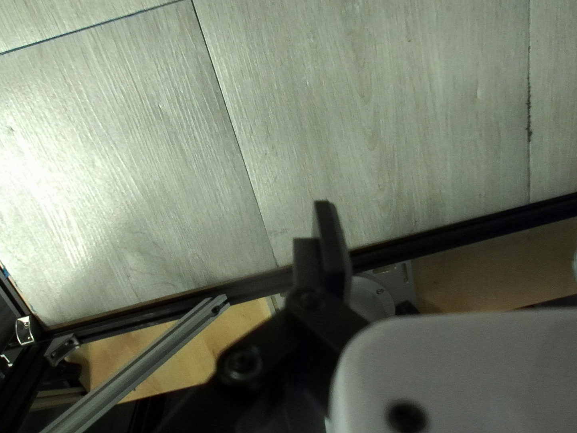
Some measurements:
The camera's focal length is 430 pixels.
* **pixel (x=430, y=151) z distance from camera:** 47 cm.
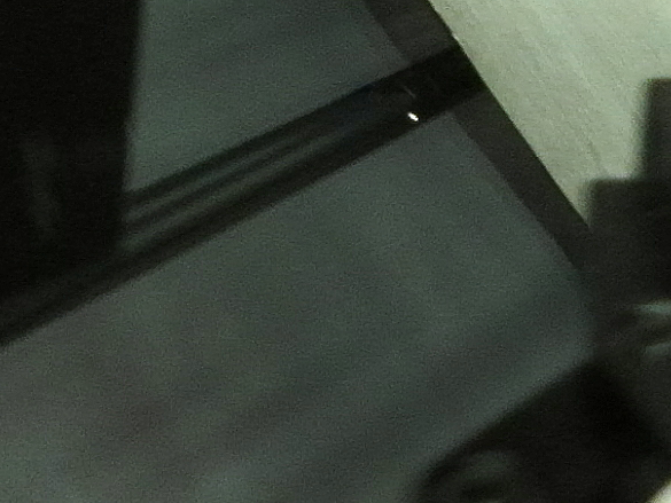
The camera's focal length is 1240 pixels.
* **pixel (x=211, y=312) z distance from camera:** 64 cm.
